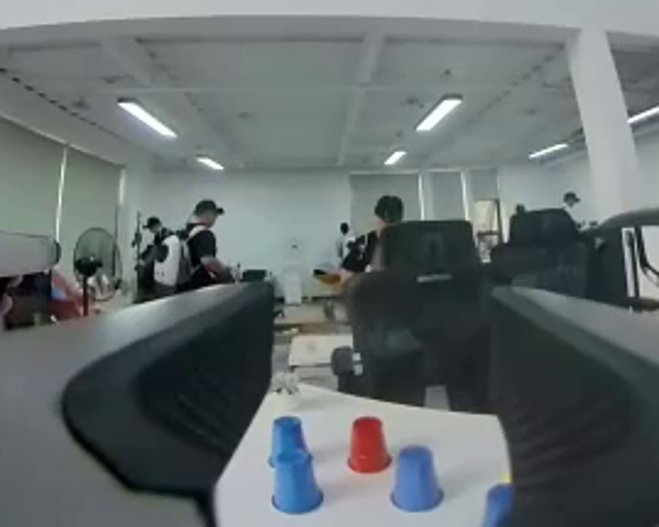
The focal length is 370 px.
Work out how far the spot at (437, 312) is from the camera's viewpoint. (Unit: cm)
115.9 cm

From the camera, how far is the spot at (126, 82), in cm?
311.1 cm

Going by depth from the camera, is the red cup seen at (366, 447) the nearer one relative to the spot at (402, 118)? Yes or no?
Yes

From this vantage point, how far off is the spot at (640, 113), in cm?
356.0 cm

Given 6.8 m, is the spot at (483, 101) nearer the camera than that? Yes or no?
Yes

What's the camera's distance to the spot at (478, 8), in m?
1.722 m

